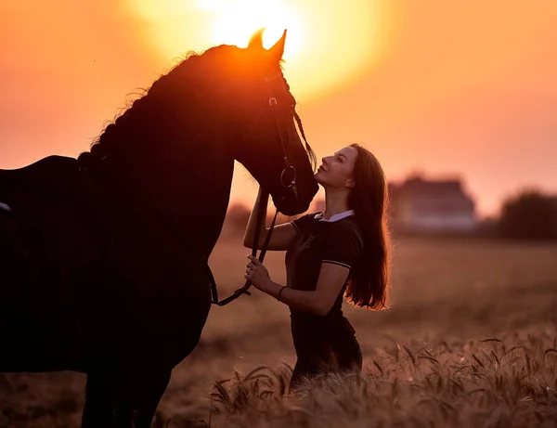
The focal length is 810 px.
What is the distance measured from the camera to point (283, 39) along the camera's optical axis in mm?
5832

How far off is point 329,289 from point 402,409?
1.49 meters

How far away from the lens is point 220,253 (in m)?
60.5

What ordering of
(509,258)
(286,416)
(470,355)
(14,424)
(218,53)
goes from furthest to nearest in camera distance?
(509,258) → (14,424) → (470,355) → (218,53) → (286,416)

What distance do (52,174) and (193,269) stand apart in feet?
3.56

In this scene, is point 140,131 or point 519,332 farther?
point 519,332

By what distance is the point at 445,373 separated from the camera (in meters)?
5.71

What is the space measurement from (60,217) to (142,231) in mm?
527

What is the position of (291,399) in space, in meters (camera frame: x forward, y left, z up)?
(5.40, -0.08, -1.24)

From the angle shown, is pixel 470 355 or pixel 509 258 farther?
pixel 509 258

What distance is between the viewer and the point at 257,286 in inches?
233

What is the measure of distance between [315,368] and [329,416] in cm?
156

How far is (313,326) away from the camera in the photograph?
6293 millimetres

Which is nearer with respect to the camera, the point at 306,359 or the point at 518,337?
the point at 306,359

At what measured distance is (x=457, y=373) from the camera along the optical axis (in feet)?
19.4

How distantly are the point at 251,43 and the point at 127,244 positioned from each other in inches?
69.8

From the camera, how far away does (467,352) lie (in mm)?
7227

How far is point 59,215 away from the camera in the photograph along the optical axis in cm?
490

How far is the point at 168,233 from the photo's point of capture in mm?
5285

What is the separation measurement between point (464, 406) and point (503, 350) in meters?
2.02

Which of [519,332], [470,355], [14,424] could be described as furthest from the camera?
[519,332]

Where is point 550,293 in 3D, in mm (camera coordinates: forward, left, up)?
(25750, -8687, -2546)

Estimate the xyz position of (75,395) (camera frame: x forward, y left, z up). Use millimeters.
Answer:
(10211, 2565, -2289)
